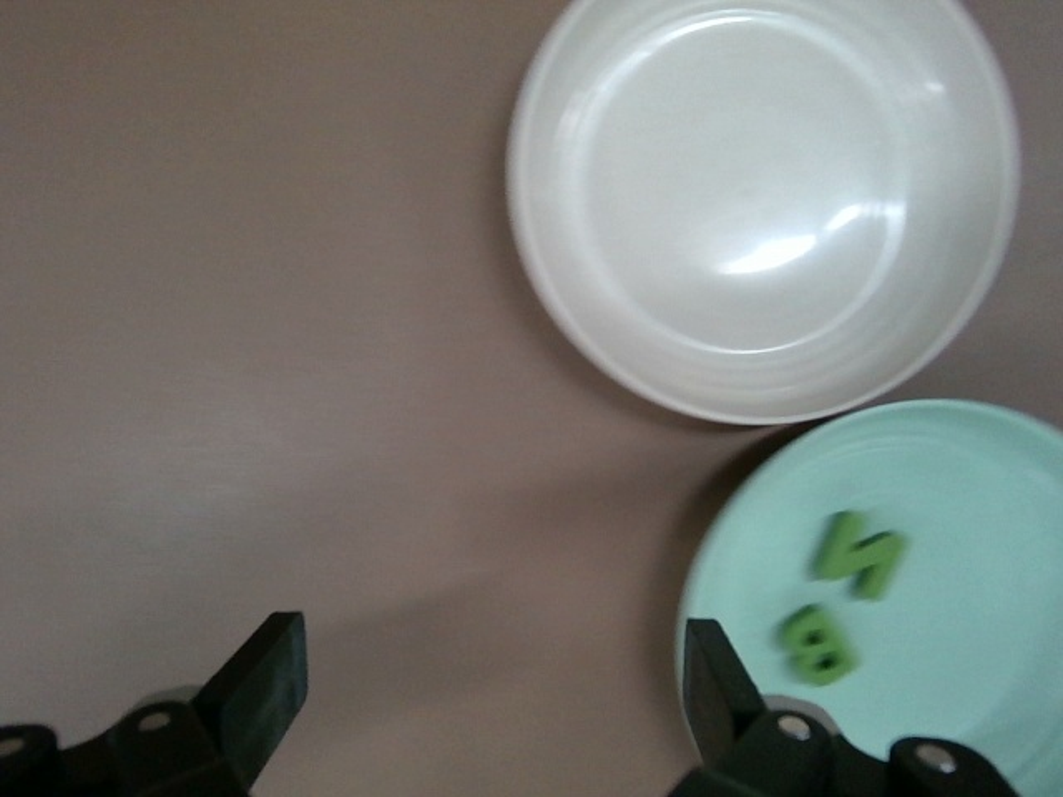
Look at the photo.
pos of the small green letter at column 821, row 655 relative to cam, x right, y down, z forward, in cm
Answer: (12.1, 10.6, 27.2)
